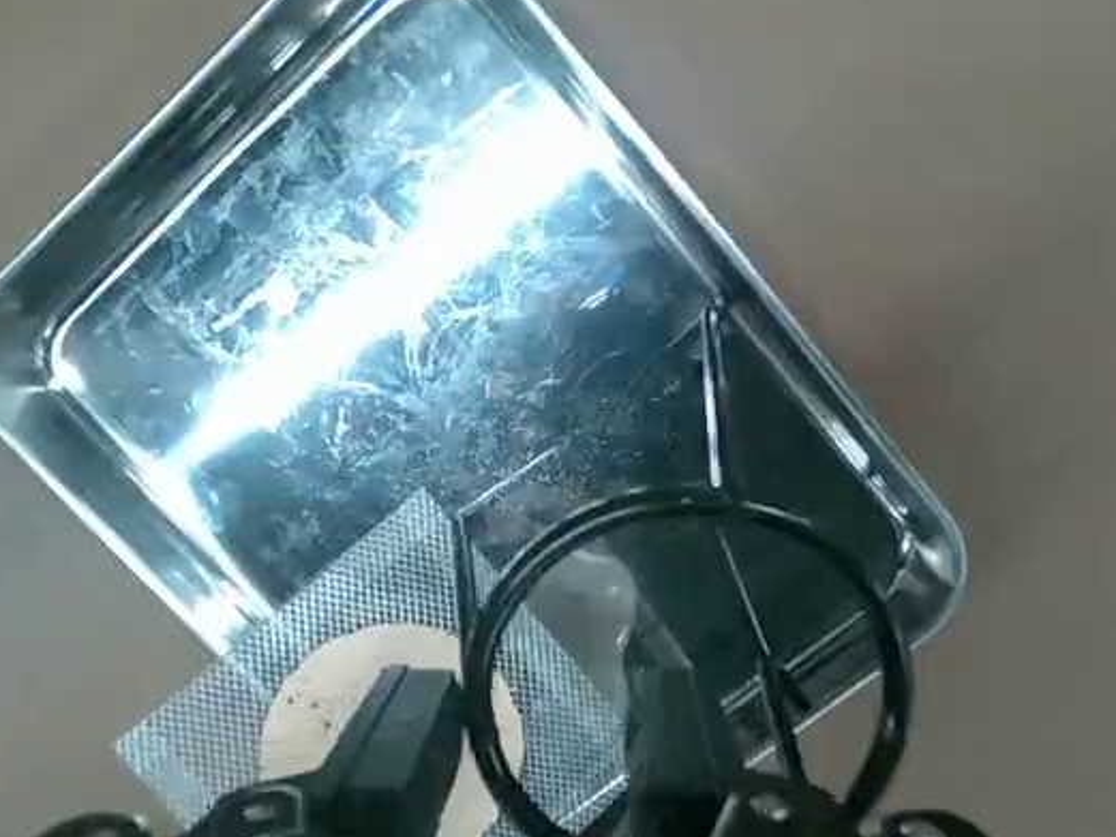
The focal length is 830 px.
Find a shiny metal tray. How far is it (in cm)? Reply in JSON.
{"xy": [393, 262], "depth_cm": 25.6}
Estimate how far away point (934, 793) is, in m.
0.29
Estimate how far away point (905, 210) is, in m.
0.25
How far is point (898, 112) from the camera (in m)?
0.24
